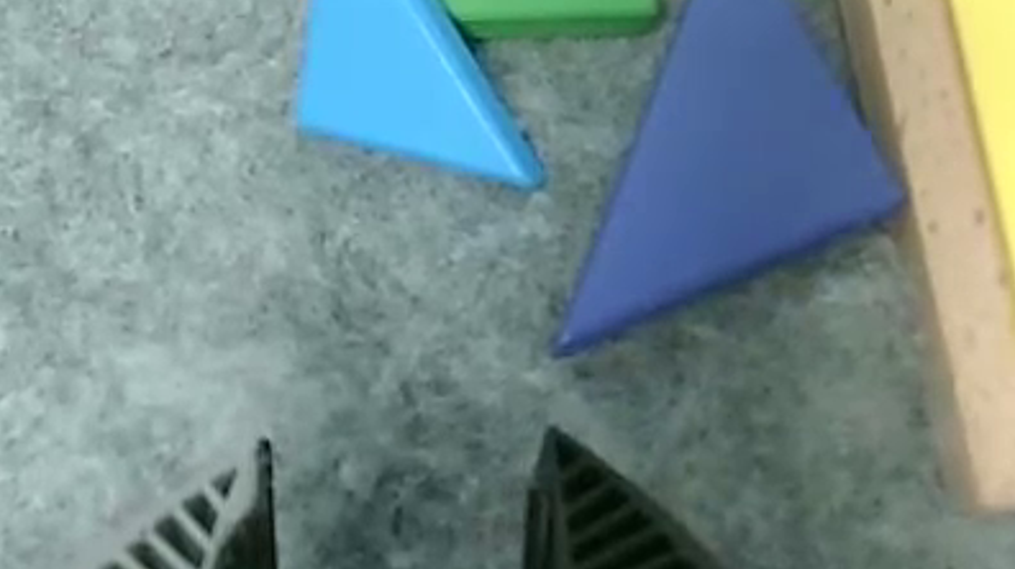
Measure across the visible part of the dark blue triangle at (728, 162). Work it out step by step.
Physical size ≈ 3.3 cm
Edges: (640, 129), (884, 222)
Apparent size = sqrt((884 - 640)^2 + (222 - 129)^2) = 261 px
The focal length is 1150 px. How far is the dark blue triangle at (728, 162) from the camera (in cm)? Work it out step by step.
Depth = focal length * physical size / apparent size = 1150 * 3.3 / 261 = 14.5 cm
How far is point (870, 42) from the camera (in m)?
0.15
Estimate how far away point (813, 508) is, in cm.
14.6
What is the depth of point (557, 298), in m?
0.15
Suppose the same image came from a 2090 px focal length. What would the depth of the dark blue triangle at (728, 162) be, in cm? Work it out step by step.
Depth = focal length * physical size / apparent size = 2090 * 3.3 / 261 = 26.4 cm
